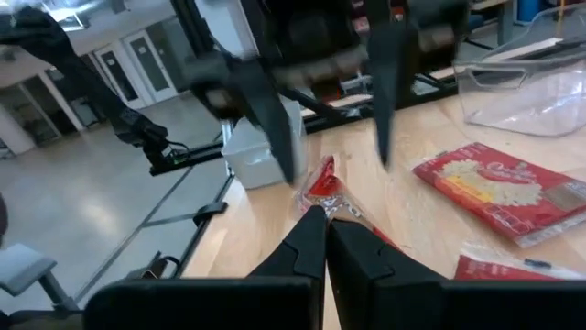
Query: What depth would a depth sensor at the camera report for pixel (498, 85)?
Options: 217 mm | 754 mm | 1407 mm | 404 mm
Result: 404 mm
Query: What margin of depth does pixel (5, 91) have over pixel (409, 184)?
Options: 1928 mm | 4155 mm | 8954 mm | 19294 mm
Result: 4155 mm
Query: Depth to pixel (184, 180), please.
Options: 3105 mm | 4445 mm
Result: 3105 mm
